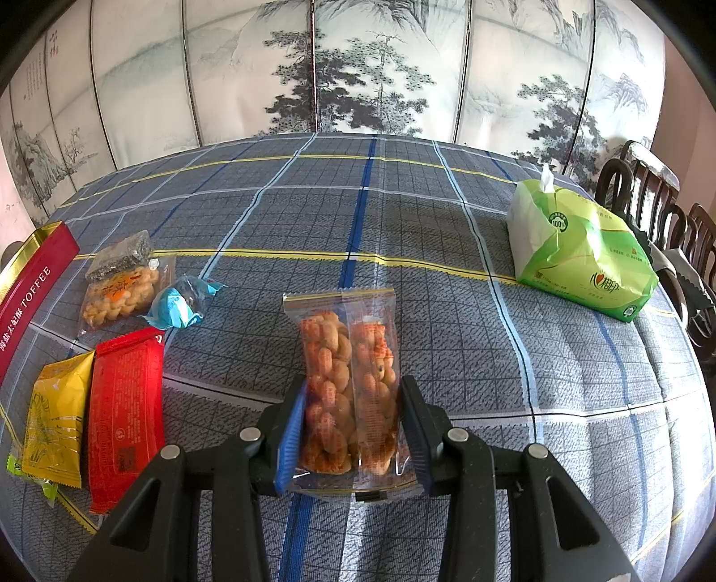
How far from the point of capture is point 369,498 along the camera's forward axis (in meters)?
0.088

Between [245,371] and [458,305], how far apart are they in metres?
0.128

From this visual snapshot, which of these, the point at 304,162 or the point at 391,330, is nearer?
the point at 391,330

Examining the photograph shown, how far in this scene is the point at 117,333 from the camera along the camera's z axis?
0.141 metres

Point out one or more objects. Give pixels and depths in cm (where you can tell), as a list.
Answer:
- painted folding screen (358, 67)
- green tissue pack (577, 251): 13.6 cm
- checked blue tablecloth (448, 224): 22.0 cm
- blue wrapped sweet (179, 307): 12.8 cm
- yellow packet (56, 417)
- red packet (125, 403): 10.0 cm

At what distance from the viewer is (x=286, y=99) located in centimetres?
68.9

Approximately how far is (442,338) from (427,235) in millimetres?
98

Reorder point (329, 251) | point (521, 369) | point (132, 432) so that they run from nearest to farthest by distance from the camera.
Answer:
1. point (132, 432)
2. point (521, 369)
3. point (329, 251)

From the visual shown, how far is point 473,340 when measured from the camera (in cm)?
14.1

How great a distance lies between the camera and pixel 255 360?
13.5cm

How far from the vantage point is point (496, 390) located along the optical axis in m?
0.120

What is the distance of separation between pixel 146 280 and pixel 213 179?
0.209 metres

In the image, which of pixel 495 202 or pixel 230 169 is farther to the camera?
pixel 230 169

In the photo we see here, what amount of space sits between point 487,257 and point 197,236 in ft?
0.799

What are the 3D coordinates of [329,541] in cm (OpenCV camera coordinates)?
(-0.9, 9.1, 7.9)

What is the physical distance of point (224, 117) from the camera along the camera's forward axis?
0.743 metres

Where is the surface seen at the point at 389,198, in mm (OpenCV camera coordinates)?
(36, -107, 247)

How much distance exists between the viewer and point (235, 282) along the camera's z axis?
0.172 meters
